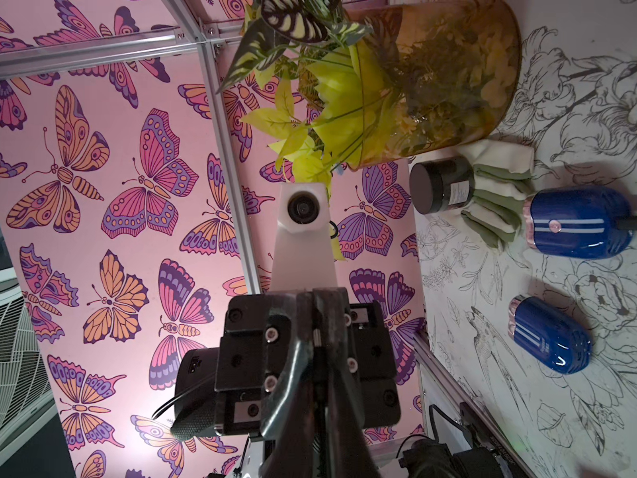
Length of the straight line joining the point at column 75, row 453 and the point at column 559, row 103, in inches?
Roughly 46.3 in.

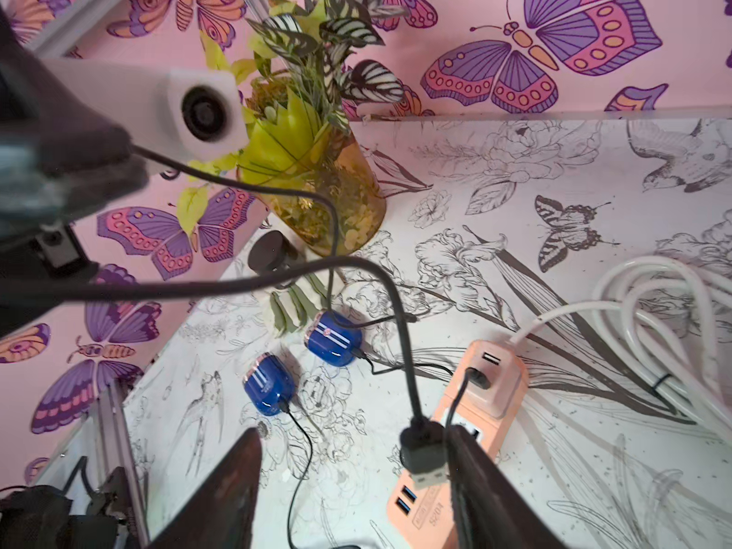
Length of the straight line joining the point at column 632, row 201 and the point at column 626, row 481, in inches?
Roughly 9.3 in.

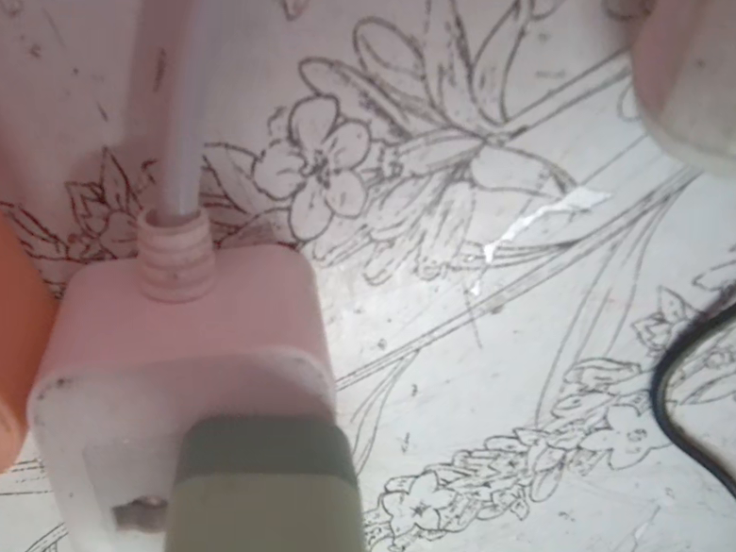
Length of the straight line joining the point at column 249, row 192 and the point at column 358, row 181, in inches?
Roughly 0.8 in.

